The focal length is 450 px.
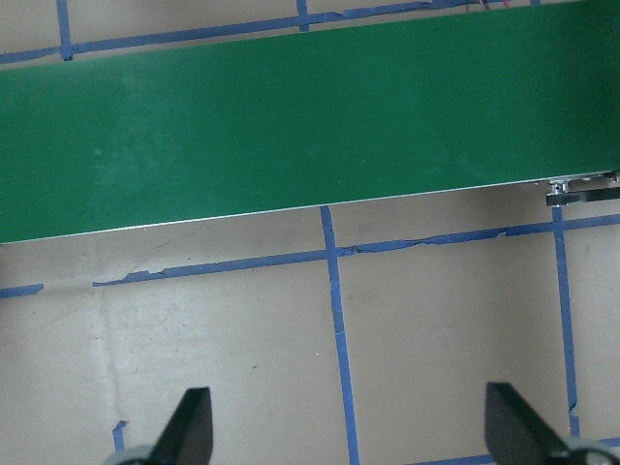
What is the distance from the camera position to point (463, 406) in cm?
48.3

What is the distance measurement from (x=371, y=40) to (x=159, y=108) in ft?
0.644

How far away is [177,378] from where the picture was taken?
480 mm

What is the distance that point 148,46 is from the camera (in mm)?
460

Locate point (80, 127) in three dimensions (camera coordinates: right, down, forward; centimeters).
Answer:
(-20.7, -9.3, 39.8)

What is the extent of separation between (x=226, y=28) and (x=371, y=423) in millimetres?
443

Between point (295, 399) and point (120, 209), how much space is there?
0.870ft

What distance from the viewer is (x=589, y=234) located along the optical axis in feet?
1.553

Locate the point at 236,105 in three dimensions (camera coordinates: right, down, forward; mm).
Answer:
(-68, -112, 396)

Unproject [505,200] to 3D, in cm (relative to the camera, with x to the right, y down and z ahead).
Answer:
(20.1, -3.3, 47.0)

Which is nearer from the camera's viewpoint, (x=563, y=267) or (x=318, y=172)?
(x=318, y=172)

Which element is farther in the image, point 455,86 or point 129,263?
point 129,263

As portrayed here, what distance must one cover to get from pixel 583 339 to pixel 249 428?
0.372 meters

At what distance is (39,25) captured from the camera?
18.10 inches

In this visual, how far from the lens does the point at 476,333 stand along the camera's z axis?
0.479m

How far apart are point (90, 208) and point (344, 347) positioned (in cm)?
28.4

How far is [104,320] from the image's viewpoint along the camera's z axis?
0.475m

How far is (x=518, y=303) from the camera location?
47.7cm

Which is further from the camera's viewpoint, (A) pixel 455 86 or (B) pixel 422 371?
(B) pixel 422 371

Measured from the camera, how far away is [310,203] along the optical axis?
15.63 inches

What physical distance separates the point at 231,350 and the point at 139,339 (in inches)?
3.88
